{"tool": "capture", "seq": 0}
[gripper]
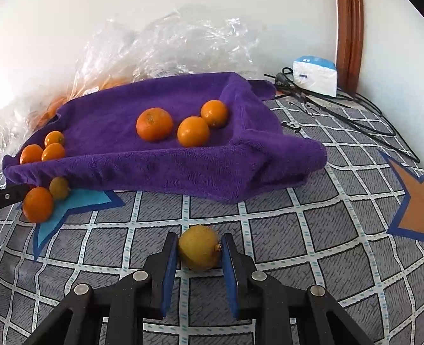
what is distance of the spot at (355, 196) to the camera Estimated at 13.5 centimetres.
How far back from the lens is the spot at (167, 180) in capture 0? That's 15.2 centimetres.
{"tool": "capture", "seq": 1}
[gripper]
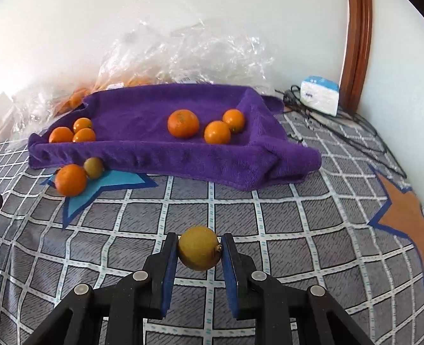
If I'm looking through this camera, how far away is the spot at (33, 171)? Estimated at 21.1 centimetres.
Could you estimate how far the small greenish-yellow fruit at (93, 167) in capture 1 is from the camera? Depth: 19.4 centimetres.
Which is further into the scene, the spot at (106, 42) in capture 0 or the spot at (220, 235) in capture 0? It would be the spot at (106, 42) in capture 0.
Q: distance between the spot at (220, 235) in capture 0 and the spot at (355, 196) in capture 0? It's about 12.1 centimetres.
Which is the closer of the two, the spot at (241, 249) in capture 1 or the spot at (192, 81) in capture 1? The spot at (241, 249) in capture 1.
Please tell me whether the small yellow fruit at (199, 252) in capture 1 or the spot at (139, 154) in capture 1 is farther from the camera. The spot at (139, 154) in capture 1 lies farther out.
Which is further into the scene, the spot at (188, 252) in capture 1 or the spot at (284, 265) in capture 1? The spot at (284, 265) in capture 1, I'd say.
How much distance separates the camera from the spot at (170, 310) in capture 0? Maybe 9.2 centimetres.
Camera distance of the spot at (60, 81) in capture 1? 43.9 centimetres from the camera.
